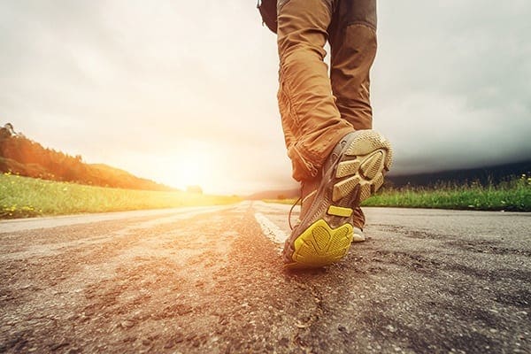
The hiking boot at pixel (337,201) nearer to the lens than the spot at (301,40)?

yes

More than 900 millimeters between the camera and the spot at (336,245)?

no

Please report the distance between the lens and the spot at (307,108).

582 millimeters

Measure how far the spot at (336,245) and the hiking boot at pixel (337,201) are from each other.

74 millimeters

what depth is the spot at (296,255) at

499 millimeters

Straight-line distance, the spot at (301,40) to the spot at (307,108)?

151 millimeters

